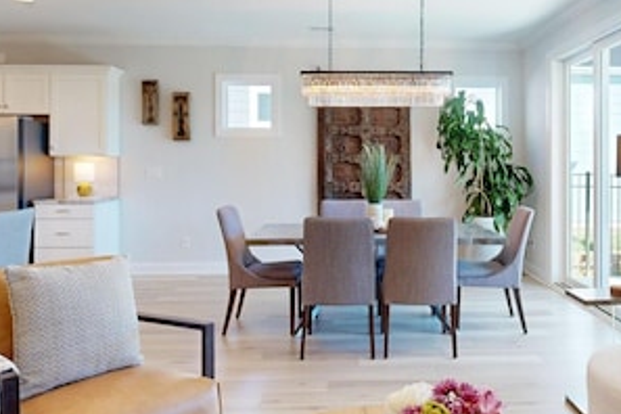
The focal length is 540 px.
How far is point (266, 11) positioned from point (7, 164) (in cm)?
290

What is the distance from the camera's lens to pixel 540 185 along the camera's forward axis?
5.33 metres

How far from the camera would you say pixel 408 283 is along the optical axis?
3.45 meters

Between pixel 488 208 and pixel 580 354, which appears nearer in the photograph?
pixel 580 354

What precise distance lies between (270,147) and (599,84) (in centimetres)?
343

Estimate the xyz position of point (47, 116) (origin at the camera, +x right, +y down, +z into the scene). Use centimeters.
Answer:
(-267, -97, 588)

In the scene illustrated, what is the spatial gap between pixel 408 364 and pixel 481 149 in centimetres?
287

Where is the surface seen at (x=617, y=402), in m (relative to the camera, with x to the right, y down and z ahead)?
(1.15, 0.72, 1.93)

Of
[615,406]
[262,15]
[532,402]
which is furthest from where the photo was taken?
[262,15]

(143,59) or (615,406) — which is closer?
(615,406)

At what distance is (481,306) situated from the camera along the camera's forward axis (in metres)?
4.51

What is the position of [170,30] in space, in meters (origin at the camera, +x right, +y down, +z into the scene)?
(-1.40, -1.84, 5.60)

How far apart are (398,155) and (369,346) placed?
2.66 meters

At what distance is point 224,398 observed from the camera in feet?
10.0

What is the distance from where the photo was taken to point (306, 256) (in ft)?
11.5

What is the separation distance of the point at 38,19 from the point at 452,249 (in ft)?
14.7

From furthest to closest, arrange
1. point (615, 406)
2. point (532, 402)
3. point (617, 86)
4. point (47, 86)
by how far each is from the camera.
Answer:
point (47, 86)
point (617, 86)
point (532, 402)
point (615, 406)

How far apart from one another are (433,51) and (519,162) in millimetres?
1597

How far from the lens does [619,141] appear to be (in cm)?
273

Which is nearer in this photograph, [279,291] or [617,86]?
[617,86]

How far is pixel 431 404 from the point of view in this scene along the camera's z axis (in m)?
1.17

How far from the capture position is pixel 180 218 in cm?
617

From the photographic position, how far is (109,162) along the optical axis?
6170 millimetres
